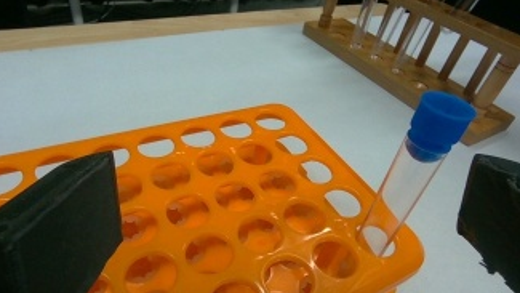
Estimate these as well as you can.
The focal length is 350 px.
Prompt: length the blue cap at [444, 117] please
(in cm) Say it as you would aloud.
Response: two centimetres

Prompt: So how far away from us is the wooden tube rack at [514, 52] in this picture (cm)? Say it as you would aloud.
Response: twenty-six centimetres

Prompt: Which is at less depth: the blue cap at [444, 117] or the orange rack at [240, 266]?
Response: the blue cap

